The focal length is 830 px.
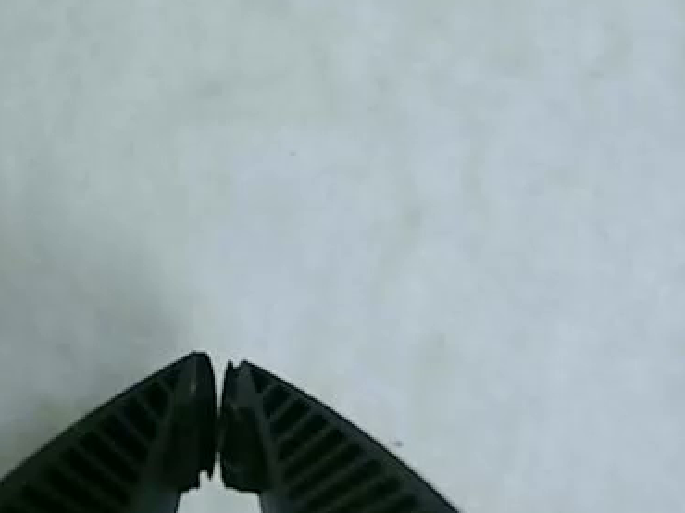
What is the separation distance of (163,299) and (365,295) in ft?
0.128

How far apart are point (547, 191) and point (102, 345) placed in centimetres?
9.3

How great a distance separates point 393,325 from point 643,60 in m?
0.076

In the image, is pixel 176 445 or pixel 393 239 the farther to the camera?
pixel 393 239

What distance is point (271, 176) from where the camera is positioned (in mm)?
155

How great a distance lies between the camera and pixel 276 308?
0.156 meters

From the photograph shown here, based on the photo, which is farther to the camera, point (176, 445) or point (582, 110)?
point (582, 110)

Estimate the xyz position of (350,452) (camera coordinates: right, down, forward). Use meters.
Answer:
(0.001, 0.025, 0.107)

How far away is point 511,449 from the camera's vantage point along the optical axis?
0.574 ft

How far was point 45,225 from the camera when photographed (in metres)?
0.142

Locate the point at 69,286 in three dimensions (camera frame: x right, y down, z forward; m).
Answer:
(-0.048, 0.005, 0.144)

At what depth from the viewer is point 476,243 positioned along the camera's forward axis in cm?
17.0

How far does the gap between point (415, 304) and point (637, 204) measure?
0.175ft

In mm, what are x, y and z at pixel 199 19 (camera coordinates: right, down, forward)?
(-26, -43, 150)

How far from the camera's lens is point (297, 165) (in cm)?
15.7

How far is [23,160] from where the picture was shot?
0.460 ft

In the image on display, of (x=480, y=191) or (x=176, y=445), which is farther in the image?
(x=480, y=191)

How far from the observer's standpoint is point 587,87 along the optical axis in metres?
0.176

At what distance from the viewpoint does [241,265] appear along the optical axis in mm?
154

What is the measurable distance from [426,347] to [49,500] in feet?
0.289
